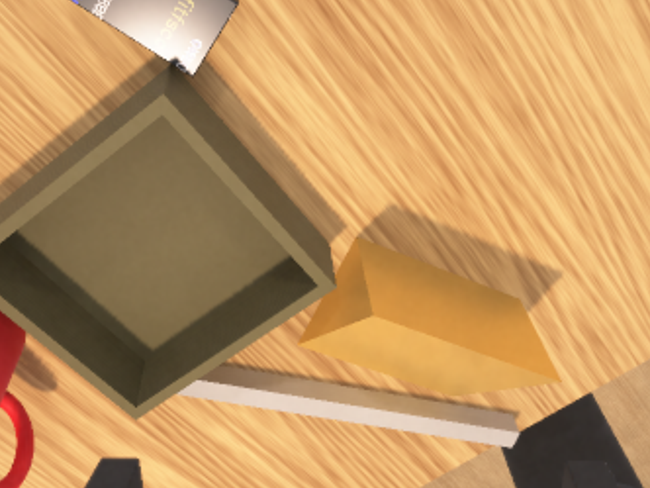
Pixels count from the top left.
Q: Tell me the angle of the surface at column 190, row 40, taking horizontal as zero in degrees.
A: 0
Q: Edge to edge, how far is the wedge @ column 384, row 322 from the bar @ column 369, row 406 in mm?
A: 7
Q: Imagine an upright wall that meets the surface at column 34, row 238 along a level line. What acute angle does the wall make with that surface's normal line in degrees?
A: 0
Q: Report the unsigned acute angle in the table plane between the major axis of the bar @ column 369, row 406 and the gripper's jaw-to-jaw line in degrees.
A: 16
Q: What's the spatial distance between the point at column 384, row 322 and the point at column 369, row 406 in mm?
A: 126
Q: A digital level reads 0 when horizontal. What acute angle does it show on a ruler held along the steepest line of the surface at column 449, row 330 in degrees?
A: 89
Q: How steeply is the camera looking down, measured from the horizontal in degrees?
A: 60
